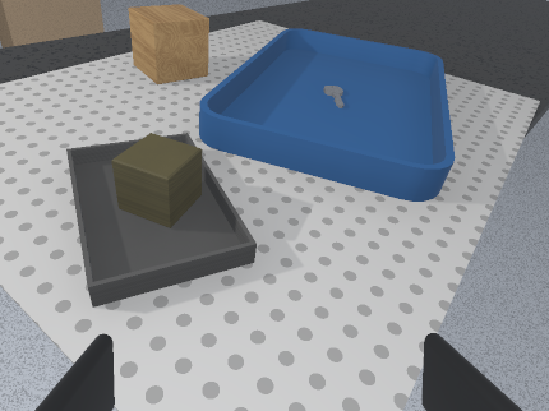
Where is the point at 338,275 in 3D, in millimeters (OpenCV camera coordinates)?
(35, 39, 228)

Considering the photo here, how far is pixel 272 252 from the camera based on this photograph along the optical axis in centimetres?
23.5

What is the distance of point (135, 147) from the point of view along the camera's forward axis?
0.755 ft

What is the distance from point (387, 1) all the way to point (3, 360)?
1.217 metres

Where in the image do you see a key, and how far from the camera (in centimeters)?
(335, 93), 42.1 centimeters

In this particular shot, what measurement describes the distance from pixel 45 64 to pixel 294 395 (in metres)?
0.431

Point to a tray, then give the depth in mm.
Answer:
[148, 239], 226 mm

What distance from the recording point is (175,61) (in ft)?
1.314

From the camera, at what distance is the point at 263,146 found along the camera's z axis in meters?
0.301

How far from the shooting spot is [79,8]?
1.429 metres

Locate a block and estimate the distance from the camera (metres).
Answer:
[170, 42], 0.385 metres

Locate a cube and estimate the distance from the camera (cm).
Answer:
[158,179], 21.3 cm

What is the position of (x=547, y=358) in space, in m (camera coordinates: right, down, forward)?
(0.716, 0.401, 1.106)

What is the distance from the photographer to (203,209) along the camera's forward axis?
252 mm

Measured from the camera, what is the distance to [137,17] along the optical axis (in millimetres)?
388

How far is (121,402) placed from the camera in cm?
15.8

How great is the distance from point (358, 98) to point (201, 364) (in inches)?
13.18
